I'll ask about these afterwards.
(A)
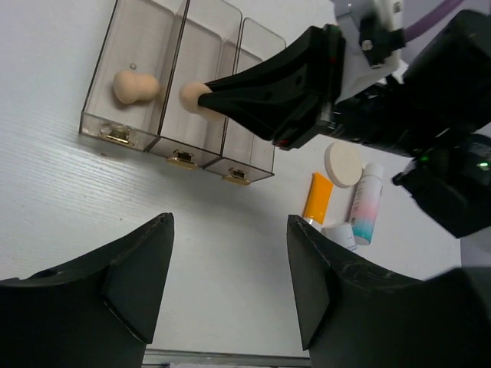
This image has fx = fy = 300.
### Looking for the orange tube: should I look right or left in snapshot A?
Right

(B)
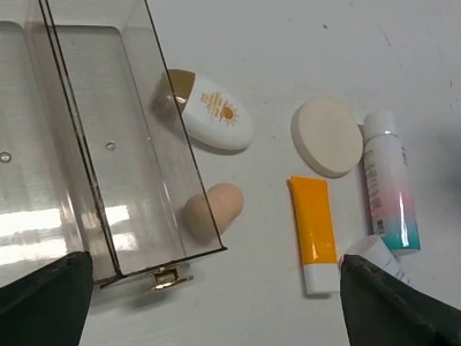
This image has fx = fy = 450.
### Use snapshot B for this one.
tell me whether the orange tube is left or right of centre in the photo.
Right

